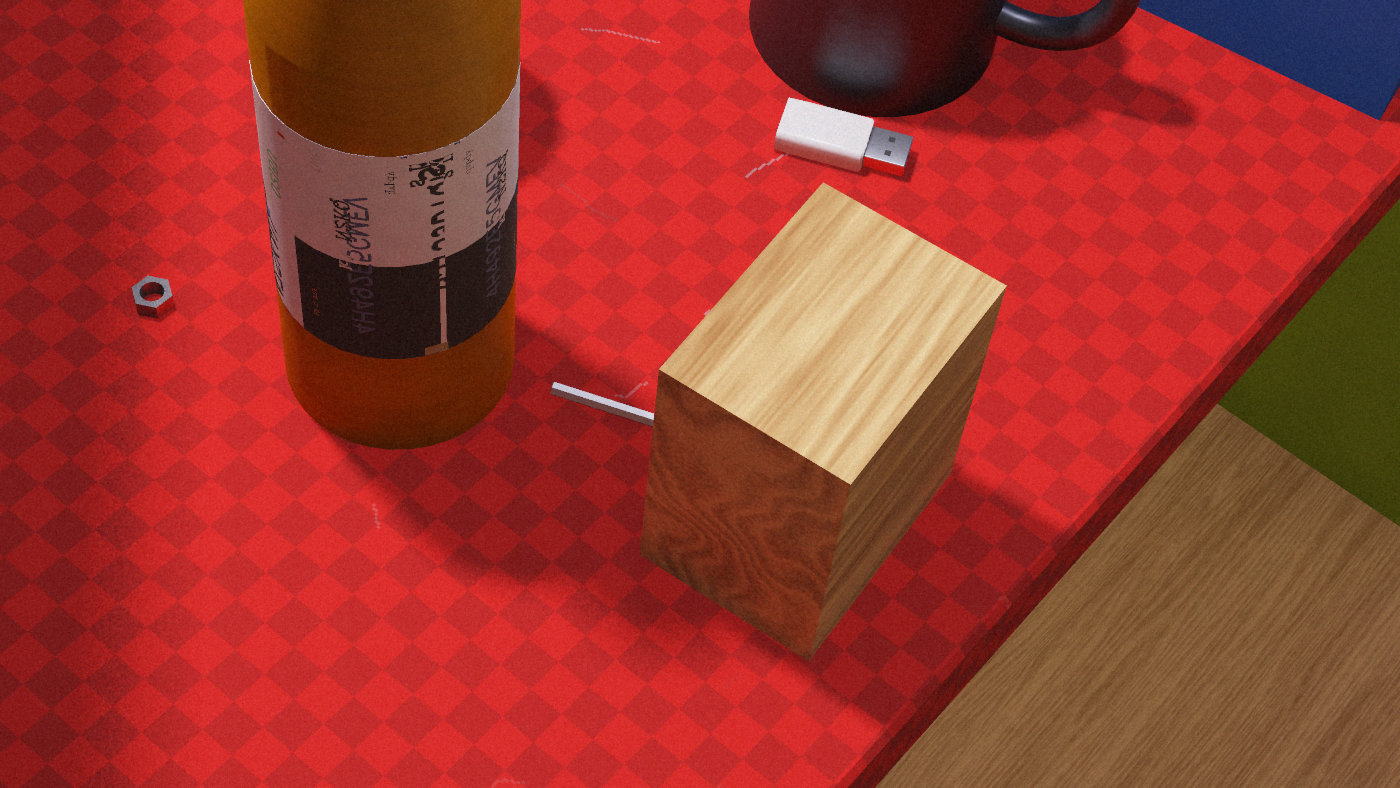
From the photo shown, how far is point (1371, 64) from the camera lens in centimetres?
68.6

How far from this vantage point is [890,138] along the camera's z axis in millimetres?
672

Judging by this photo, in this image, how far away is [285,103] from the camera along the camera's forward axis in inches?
20.04

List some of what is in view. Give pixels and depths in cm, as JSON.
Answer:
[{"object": "block", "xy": [814, 417], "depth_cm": 52.4}]

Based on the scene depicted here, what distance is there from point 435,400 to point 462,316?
32 millimetres

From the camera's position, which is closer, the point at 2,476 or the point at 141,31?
the point at 2,476

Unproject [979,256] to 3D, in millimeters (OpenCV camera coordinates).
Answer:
(78, -38, 658)

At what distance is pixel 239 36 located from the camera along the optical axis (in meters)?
0.684

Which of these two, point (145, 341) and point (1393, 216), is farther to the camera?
point (1393, 216)

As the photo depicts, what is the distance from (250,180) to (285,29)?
0.545 ft

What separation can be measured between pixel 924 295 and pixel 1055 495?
9.3 cm

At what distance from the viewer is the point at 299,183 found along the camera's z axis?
20.83 inches

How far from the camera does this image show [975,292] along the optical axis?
0.548 m

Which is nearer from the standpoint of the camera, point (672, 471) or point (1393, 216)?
point (672, 471)

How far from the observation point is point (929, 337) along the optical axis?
0.539m

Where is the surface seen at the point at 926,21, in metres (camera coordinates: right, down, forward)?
(0.063, -0.103, 0.654)

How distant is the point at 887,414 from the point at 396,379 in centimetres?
12.9

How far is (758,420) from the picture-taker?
523 millimetres
